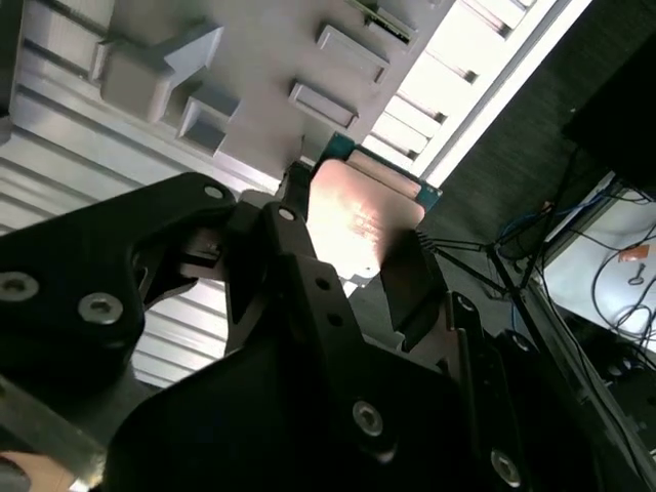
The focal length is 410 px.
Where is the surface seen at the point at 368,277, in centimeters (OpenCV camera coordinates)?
(1.7, 1.3, 16.2)

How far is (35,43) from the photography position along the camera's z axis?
32.1cm

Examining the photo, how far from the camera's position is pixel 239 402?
0.06m

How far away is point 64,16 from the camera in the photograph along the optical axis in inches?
12.20

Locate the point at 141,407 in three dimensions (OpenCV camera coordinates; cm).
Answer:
(-2.6, 2.3, 5.7)

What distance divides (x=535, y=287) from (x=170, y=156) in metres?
1.06

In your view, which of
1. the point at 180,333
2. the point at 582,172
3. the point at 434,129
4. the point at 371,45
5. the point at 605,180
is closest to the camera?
the point at 371,45

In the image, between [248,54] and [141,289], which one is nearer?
[141,289]

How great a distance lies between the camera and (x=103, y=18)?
30.9 centimetres

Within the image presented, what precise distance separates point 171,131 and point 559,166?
4.137ft

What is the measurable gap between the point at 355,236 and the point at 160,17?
265mm

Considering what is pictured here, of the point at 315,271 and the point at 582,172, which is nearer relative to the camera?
the point at 315,271

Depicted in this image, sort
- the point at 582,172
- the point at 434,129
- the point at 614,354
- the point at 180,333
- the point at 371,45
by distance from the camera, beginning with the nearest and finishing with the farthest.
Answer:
the point at 371,45, the point at 434,129, the point at 180,333, the point at 582,172, the point at 614,354

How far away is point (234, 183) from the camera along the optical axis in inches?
15.41

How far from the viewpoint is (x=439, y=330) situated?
0.362ft

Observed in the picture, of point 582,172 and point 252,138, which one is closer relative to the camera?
point 252,138

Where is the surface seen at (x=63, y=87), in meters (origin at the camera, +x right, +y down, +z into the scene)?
(-0.222, -0.132, 0.340)

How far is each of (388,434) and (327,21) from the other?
1.023 ft

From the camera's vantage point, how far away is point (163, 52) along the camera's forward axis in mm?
214

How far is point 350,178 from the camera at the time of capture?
0.14 m

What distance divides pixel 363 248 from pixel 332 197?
25 millimetres

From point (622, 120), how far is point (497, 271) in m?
0.50

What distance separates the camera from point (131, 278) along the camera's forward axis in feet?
0.23
